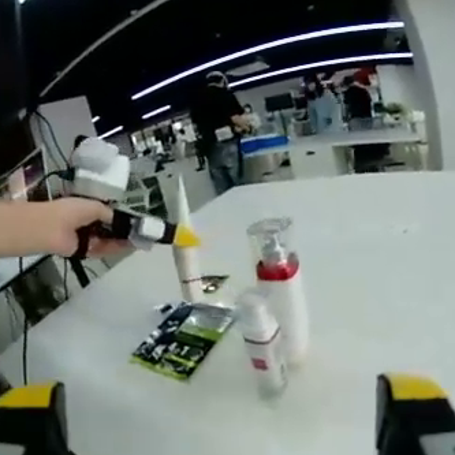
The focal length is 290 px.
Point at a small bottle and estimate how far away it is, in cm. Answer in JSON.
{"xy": [260, 331], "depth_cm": 24.0}
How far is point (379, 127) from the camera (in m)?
2.916
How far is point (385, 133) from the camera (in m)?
2.328
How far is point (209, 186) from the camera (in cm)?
284.6
